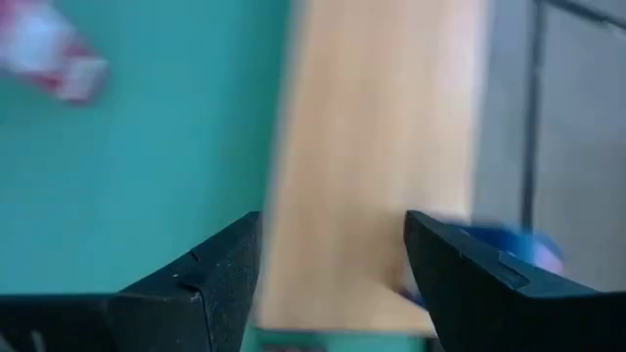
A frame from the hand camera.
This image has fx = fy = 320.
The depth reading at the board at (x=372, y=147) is 12.0 inches.
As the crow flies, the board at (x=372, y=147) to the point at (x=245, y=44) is 6.4 inches.
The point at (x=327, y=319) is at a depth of 11.3 inches.
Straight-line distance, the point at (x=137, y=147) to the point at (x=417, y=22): 11.8 inches.
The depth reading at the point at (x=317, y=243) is 11.3 inches.
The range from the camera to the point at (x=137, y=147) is 11.4 inches.
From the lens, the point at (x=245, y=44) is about 12.5 inches away.
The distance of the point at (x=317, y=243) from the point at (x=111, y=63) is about 9.7 inches.
